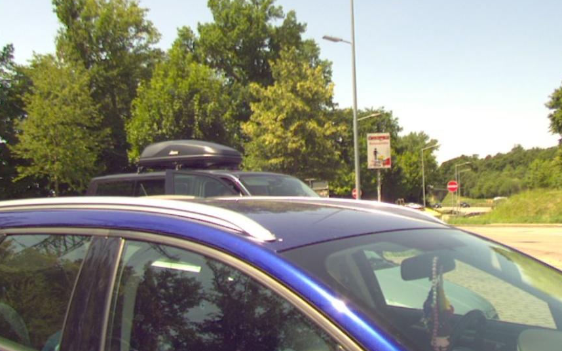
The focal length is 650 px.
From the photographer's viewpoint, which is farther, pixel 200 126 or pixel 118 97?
pixel 118 97

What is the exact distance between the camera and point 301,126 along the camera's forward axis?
78.3 feet

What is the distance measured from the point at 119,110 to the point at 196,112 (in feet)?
54.8

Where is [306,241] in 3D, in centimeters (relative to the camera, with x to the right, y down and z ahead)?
(9, 25, 250)

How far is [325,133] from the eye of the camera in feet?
78.6

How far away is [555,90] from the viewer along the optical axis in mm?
50341

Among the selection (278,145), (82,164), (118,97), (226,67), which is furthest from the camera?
(226,67)

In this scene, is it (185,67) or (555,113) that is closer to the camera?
(185,67)

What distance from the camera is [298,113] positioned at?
24.3 meters

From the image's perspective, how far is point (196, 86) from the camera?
35.8m

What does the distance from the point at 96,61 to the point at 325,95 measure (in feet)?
90.6

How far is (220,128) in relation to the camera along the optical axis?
35786mm

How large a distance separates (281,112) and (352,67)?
461 centimetres

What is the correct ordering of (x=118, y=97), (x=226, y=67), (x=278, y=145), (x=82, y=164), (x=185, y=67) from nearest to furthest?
(x=278, y=145) → (x=82, y=164) → (x=185, y=67) → (x=118, y=97) → (x=226, y=67)

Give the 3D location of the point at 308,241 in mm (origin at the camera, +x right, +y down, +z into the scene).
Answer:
(103, 244, 2481)

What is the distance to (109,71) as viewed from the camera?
4735 cm

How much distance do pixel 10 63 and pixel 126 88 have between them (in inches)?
369

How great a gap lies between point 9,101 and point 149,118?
31.7 feet

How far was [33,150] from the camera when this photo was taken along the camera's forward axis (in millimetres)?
30383

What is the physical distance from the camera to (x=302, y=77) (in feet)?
82.6

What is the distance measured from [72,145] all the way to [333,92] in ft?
44.7

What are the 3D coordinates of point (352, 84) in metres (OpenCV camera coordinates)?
(2.93, -3.64, 27.42)
